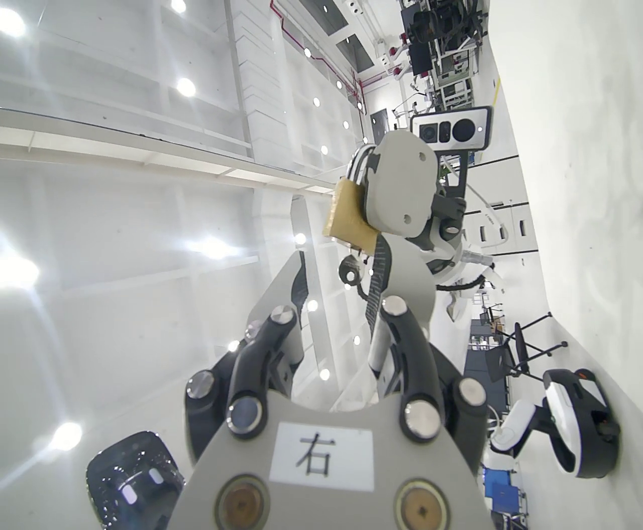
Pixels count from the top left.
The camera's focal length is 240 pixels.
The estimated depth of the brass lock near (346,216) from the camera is 12.9 cm.
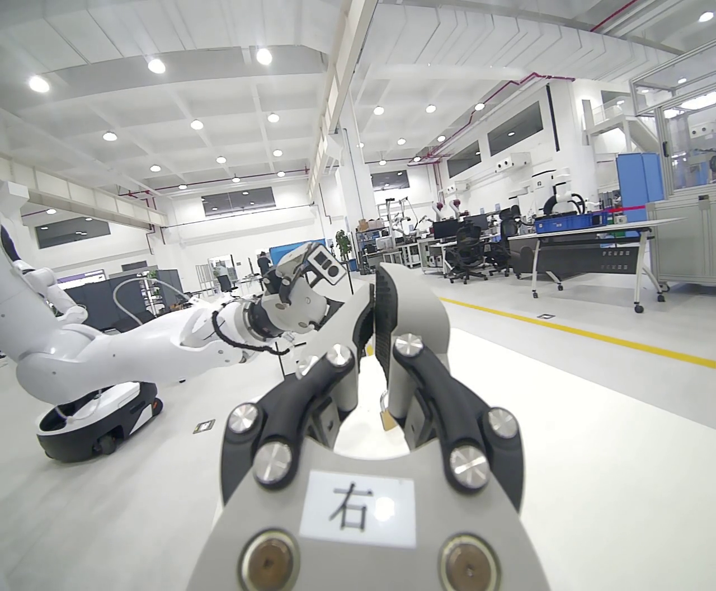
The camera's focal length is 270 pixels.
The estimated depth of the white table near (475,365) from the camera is 56.0 cm.
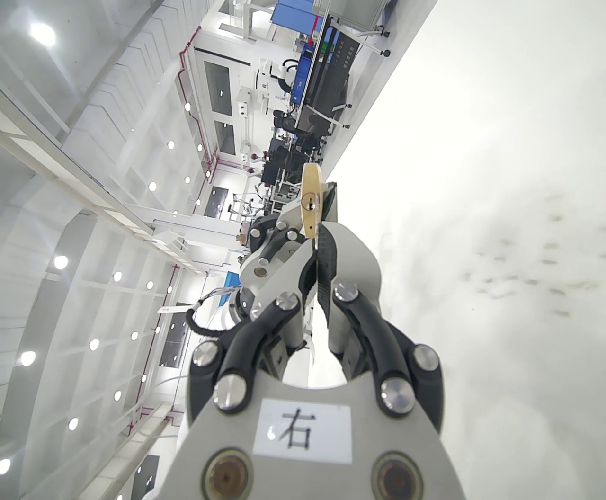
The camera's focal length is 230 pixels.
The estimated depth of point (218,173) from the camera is 621.6 cm.
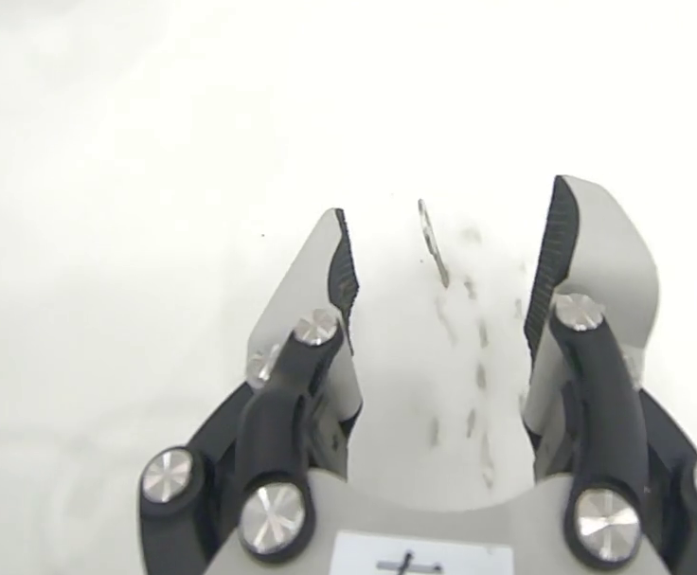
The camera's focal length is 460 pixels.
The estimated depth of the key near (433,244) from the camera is 16.2 cm.
